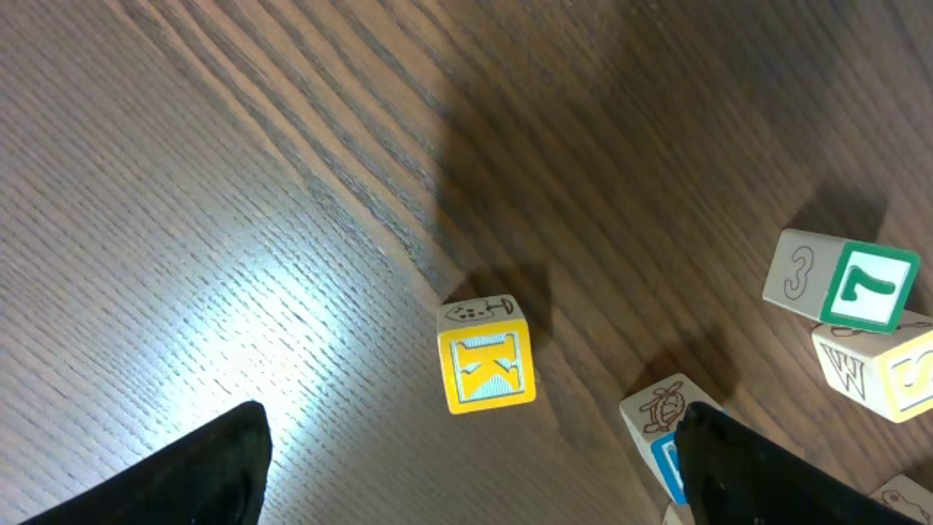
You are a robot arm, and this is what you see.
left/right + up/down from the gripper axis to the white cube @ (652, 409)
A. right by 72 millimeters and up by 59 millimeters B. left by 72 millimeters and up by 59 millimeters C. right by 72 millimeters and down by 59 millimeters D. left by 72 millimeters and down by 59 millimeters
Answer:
C
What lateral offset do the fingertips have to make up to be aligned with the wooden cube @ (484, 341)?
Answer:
right by 6 millimeters
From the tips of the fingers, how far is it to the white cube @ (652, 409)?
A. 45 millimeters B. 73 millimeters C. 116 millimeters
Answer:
C
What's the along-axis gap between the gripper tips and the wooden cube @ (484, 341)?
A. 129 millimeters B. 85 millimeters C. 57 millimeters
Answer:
C
